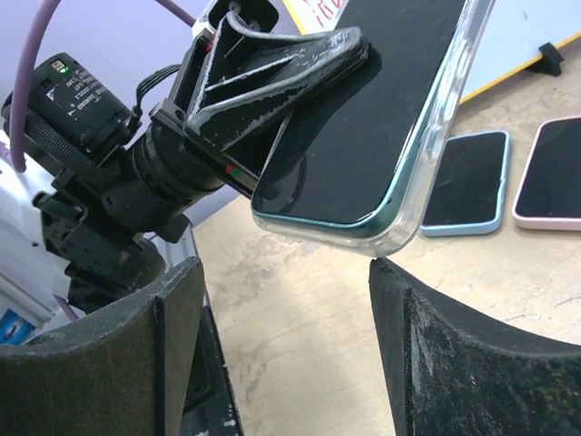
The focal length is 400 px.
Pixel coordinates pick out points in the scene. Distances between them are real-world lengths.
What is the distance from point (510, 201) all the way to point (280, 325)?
0.835 ft

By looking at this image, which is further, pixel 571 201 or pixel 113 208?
pixel 571 201

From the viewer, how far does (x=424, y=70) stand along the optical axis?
12.5 cm

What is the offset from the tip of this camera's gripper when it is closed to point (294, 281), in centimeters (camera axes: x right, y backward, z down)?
(0.6, -29.4, 5.3)

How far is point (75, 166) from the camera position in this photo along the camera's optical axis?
0.244m

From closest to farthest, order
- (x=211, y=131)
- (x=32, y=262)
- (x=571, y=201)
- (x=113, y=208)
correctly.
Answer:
(x=211, y=131) → (x=113, y=208) → (x=571, y=201) → (x=32, y=262)

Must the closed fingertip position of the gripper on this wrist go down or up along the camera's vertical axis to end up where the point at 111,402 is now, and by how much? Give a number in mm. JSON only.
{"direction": "down", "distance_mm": 17}

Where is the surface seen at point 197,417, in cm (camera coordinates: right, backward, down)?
(-8.7, -36.3, 18.6)

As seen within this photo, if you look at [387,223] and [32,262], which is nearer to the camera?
[387,223]

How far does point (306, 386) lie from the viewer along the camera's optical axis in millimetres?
335

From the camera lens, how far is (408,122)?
119 mm

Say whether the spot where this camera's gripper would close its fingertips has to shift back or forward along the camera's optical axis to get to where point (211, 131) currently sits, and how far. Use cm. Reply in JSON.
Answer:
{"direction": "forward", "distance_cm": 2.9}

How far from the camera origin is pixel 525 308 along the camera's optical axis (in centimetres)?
29.1

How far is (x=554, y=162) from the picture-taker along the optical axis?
363 millimetres

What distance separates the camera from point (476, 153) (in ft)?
1.407

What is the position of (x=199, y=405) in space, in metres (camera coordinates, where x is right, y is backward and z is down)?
(-0.087, -0.372, 0.179)

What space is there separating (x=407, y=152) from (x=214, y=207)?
0.610 m

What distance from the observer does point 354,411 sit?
11.74 inches

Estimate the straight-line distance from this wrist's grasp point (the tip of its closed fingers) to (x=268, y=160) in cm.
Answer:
4.8

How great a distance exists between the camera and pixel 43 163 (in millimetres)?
262

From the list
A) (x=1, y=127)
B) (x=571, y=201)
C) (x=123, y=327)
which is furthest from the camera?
(x=1, y=127)

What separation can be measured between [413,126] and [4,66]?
62.4cm

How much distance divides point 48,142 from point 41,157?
3.2 cm

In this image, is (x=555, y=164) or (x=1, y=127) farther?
(x=1, y=127)

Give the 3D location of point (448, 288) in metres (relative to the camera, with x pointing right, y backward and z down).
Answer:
(0.136, -0.336, 0.060)

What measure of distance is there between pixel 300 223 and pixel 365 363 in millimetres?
232

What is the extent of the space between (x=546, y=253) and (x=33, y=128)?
0.377 meters
